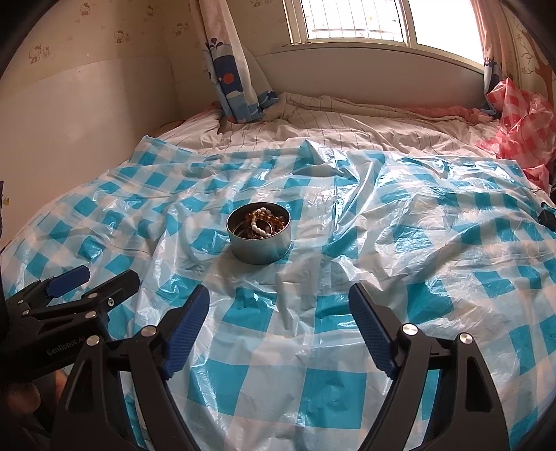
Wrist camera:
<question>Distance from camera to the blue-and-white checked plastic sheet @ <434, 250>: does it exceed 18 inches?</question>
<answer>Nope</answer>
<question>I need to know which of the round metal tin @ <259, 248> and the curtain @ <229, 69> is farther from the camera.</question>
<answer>The curtain</answer>
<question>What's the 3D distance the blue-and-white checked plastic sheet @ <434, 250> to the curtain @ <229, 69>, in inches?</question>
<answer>41.0 inches</answer>
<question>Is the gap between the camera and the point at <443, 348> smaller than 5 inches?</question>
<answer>Yep</answer>
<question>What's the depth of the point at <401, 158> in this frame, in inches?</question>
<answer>20.1 inches</answer>
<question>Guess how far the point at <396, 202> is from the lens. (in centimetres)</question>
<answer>32.4 centimetres</answer>
